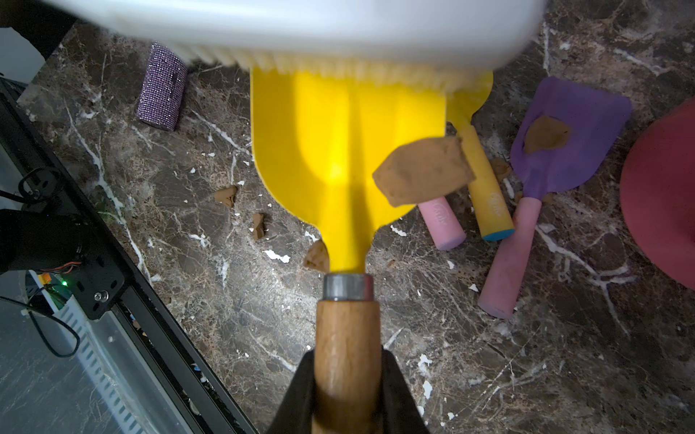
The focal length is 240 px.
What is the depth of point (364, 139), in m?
0.09
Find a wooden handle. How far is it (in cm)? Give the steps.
Position in the image: (348, 323)
Edge pixels: (314, 367), (380, 367)
Span in the image = 380 - 314 = 66 px
Real span ≈ 2.0 cm
Depth = focal length * real span / span in the image = 240 * 2.0 / 66 = 7.3 cm
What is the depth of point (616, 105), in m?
0.20
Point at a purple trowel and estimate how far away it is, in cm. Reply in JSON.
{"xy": [594, 112], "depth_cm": 20.8}
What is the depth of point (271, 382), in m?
0.26
